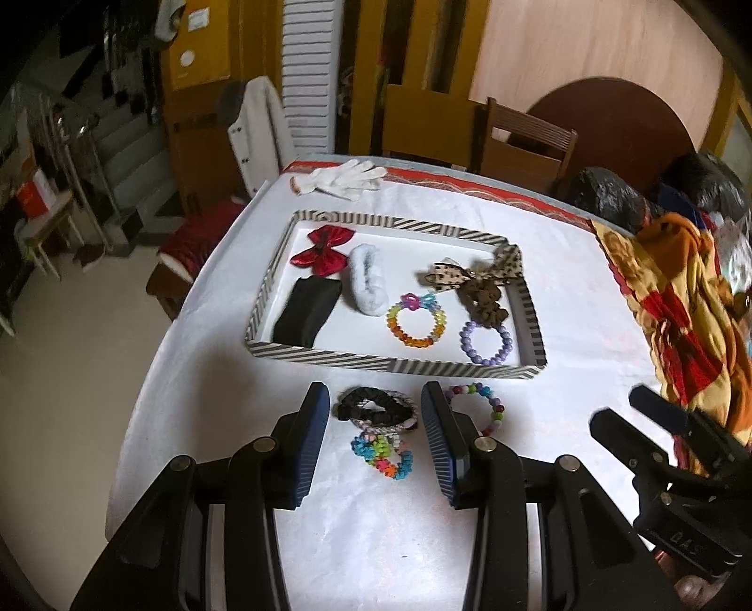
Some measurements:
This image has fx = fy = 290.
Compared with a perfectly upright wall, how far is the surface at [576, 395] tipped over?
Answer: 90 deg
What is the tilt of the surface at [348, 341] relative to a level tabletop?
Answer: 1 deg
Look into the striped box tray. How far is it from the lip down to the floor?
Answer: 3.3 centimetres
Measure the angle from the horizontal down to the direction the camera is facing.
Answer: 52 deg
